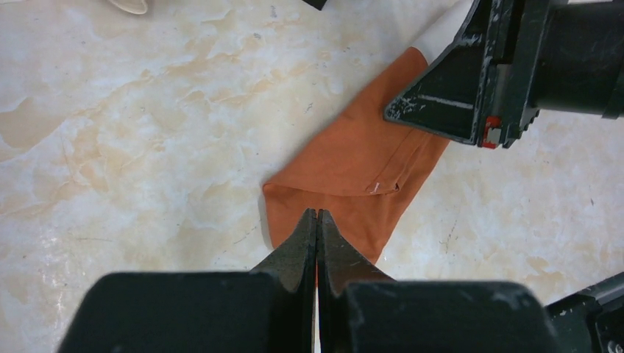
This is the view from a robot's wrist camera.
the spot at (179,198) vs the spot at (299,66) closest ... spot at (179,198)
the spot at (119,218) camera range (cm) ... 21.0
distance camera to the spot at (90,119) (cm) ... 21.0
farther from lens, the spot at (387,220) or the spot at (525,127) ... spot at (387,220)
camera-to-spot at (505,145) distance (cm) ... 18.6
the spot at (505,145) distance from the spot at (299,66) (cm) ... 16.2
